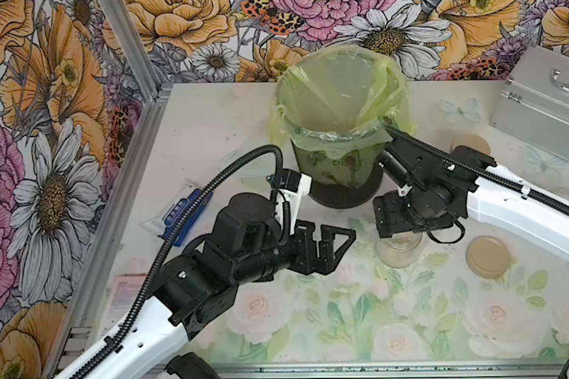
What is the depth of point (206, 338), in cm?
82.7
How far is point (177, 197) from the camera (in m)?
0.98
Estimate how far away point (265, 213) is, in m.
0.57
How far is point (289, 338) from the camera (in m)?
0.83
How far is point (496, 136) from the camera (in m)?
1.15
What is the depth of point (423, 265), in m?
0.92
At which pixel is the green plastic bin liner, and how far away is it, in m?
(341, 102), 0.941 m
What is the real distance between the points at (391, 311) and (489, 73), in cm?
70.7
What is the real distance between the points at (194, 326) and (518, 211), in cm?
39.4
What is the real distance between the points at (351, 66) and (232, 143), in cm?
39.0
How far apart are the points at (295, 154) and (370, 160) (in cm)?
15.8
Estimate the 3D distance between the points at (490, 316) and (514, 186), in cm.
42.8
